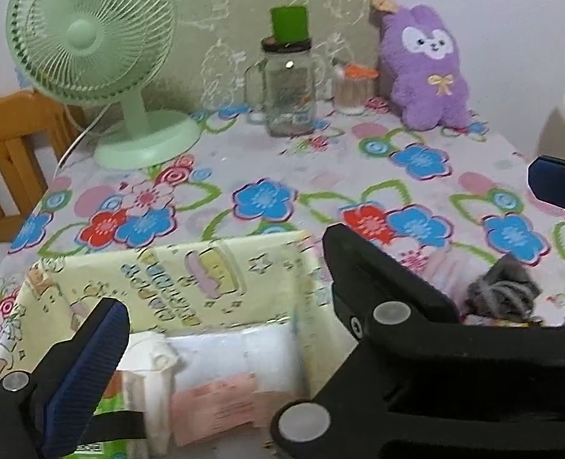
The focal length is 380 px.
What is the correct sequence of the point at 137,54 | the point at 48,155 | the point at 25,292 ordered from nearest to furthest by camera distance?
the point at 25,292
the point at 137,54
the point at 48,155

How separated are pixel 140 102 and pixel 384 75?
41.4 centimetres

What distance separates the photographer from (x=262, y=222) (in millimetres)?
404

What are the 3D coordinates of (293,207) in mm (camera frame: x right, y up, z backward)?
(12, 24, -420)

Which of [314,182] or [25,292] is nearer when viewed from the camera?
[25,292]

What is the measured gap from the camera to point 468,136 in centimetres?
53.0

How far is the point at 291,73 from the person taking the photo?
0.488 meters

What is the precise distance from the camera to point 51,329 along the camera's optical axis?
224 millimetres

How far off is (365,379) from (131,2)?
1.403ft

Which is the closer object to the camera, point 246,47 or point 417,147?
point 417,147

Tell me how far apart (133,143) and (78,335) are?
0.490 metres

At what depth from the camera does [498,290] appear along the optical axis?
260 mm

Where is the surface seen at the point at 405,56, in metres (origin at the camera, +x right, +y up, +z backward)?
(0.193, 0.261, -0.525)

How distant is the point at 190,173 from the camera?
48.8 centimetres

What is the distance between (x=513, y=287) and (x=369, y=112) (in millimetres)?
422

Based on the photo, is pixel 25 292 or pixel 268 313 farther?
pixel 268 313

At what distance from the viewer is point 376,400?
5.5 cm

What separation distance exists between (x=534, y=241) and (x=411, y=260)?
0.153 meters

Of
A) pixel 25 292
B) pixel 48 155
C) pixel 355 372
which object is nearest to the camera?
pixel 355 372

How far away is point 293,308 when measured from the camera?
0.867ft

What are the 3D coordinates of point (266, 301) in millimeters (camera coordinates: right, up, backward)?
(-11, -51, -265)

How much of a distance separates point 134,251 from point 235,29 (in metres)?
0.479

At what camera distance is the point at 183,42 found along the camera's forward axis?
569 millimetres
